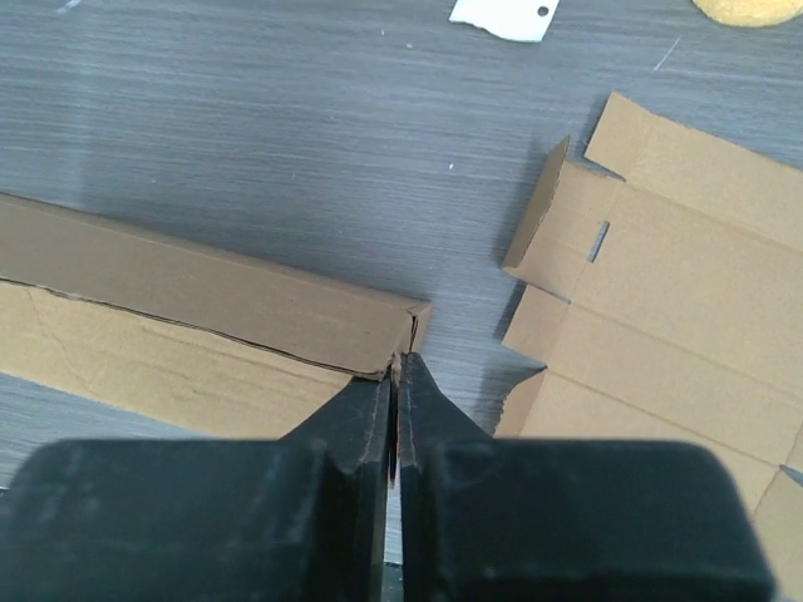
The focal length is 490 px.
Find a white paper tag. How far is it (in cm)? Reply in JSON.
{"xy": [497, 19], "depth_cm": 33.8}
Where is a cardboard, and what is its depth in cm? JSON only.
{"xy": [213, 341], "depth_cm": 15.3}
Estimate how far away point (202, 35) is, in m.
0.356
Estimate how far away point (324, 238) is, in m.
0.353
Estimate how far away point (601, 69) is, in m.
0.337
